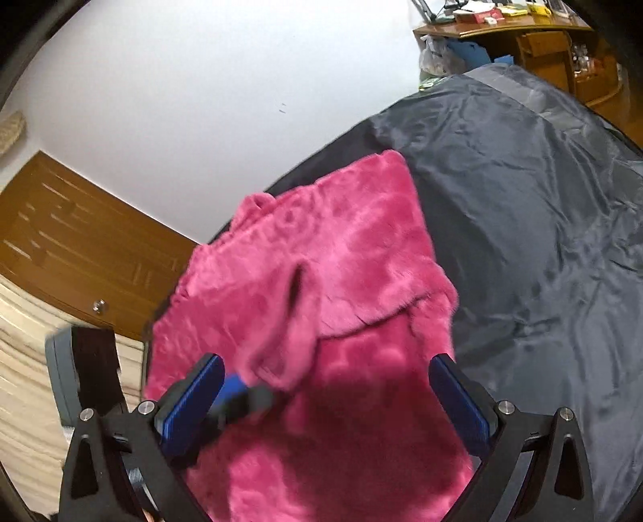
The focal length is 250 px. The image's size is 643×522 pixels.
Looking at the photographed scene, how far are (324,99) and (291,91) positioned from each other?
0.191 meters

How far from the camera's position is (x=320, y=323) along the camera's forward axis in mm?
198

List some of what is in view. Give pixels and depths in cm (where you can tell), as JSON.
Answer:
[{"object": "cover", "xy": [523, 208], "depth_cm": 15.5}, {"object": "garment", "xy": [341, 281]}, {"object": "wooden door", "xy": [80, 249]}]

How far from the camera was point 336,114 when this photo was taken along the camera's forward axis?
1216mm

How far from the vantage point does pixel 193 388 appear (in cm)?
8.0

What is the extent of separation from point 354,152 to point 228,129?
1.265 m

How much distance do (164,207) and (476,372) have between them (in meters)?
2.007

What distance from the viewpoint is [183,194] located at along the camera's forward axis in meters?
1.492

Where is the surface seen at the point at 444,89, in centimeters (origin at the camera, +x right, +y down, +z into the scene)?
(18.3, -29.1, 26.2)

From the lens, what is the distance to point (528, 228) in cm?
14.7

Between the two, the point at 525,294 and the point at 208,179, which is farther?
the point at 208,179

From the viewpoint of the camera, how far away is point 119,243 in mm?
1286

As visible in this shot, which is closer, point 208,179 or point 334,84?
point 334,84

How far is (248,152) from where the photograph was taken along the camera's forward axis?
1346 millimetres

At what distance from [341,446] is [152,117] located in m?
1.699

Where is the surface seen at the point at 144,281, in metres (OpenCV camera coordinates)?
(-1.225, 0.013, 1.368)

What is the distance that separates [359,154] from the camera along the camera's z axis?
0.312 meters

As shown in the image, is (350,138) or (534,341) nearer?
(534,341)
